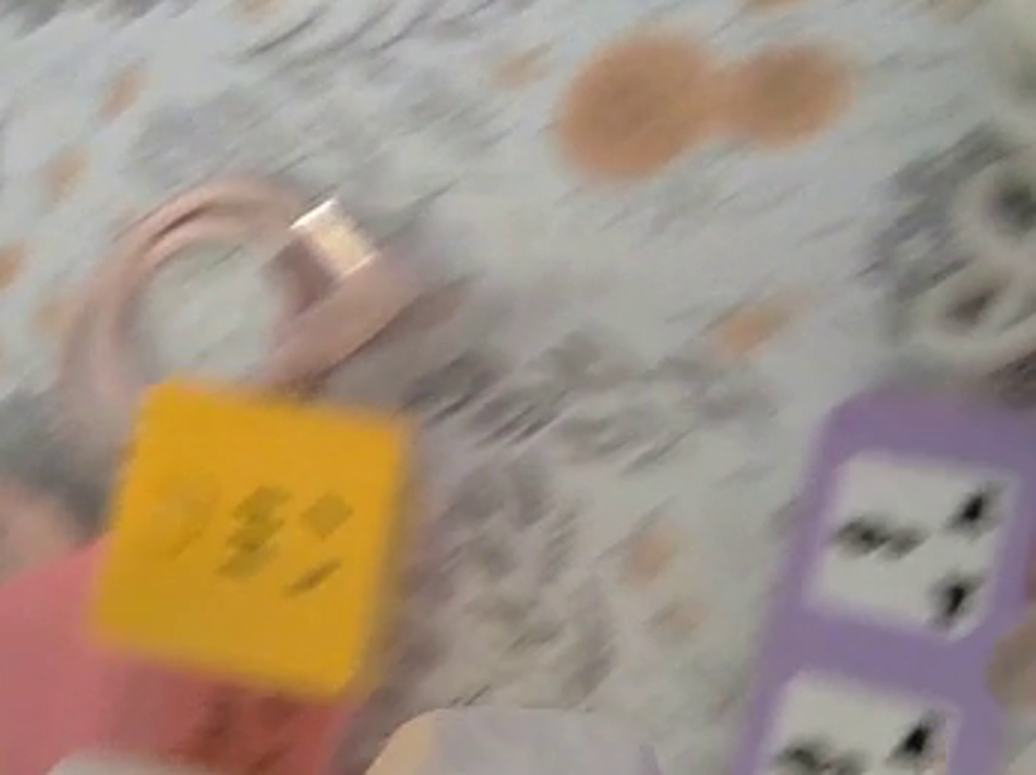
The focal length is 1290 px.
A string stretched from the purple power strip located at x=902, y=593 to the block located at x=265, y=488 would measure 0.135m.
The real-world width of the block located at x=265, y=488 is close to 0.062m.
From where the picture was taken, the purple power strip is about 0.267m away.
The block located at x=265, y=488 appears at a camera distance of 0.275m.
